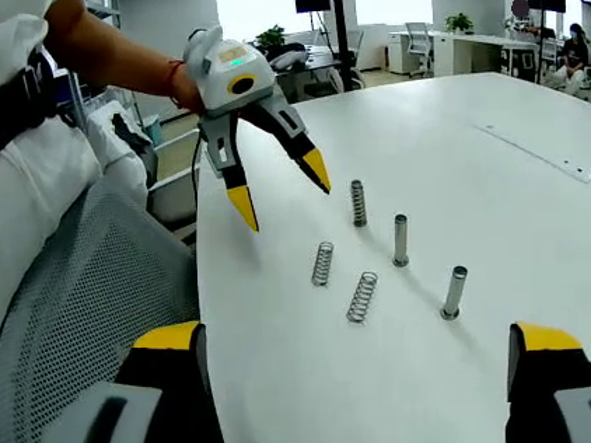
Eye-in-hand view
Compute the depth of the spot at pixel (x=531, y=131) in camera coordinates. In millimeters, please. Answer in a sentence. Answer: The range from the camera to the spot at pixel (x=531, y=131) is 457 millimeters.
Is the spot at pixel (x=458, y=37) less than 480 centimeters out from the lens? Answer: yes
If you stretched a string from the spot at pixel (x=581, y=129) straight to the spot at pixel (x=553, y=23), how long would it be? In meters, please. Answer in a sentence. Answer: Between the spot at pixel (x=581, y=129) and the spot at pixel (x=553, y=23), the distance is 5.941 meters.
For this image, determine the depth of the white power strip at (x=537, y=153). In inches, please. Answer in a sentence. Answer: The distance from the camera to the white power strip at (x=537, y=153) is 15.3 inches.
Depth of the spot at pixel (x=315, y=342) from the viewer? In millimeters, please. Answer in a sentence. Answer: The estimated depth of the spot at pixel (x=315, y=342) from the camera is 242 millimeters.
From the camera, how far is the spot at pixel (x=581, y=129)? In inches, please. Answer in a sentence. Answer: The depth of the spot at pixel (x=581, y=129) is 16.7 inches.
